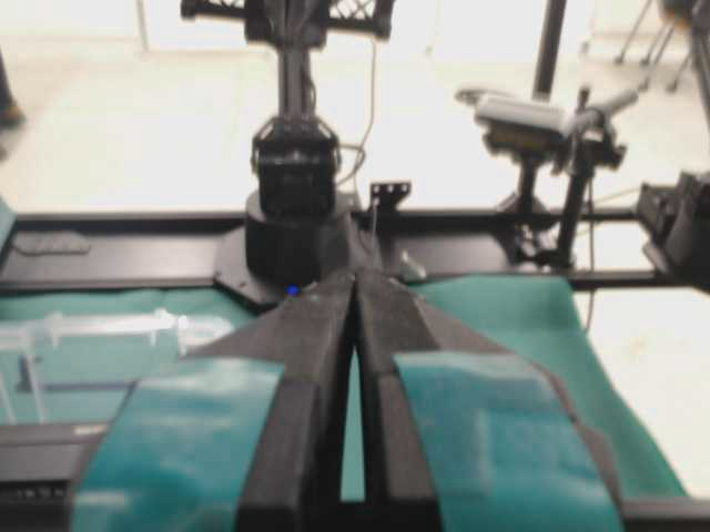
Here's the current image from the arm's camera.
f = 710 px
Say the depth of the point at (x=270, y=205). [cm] The depth is 71.1 cm.
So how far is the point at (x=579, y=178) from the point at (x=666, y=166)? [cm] Roughly 155.3 cm in a straight line.
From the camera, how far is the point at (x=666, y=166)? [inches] Maybe 83.6 in.
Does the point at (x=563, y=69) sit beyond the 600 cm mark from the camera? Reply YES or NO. NO
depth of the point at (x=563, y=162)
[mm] 580 mm from the camera.
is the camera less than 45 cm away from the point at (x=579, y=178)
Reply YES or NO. NO
